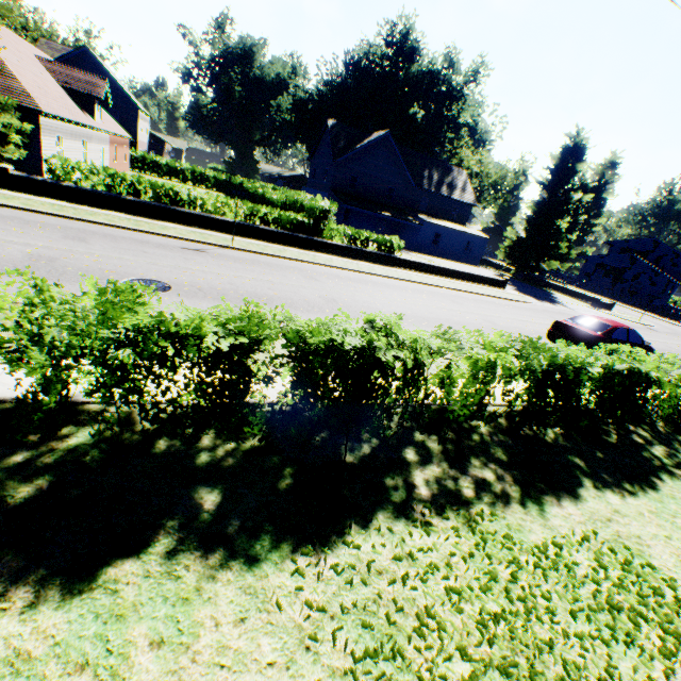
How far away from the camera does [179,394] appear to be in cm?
392

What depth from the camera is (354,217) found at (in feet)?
134

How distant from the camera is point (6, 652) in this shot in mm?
2311

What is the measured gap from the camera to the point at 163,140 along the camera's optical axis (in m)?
68.8

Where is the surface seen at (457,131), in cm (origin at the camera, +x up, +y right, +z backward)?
(3136, 1747, -5106)

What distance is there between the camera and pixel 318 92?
47.7 meters

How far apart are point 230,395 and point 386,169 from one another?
41.6 m

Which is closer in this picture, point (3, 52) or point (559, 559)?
point (559, 559)

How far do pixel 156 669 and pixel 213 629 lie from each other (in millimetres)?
415

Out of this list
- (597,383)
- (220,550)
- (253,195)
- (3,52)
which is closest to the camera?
(220,550)

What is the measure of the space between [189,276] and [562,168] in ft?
137

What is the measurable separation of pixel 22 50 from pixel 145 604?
1361 inches

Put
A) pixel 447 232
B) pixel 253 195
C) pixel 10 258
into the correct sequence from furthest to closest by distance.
pixel 447 232, pixel 253 195, pixel 10 258

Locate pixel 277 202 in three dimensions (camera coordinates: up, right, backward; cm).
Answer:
(1105, -508, -2730)

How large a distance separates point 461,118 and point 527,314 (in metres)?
44.2

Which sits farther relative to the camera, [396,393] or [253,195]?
[253,195]

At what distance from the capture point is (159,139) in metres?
68.4

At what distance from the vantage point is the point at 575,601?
3.71 metres

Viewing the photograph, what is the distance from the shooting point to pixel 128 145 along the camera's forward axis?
3716 cm

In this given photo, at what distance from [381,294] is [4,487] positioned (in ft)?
43.1

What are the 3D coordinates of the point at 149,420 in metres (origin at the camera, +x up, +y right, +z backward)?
(-0.95, -2.26, -4.03)

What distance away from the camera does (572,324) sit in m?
13.3

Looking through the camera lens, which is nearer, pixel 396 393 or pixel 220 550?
pixel 220 550
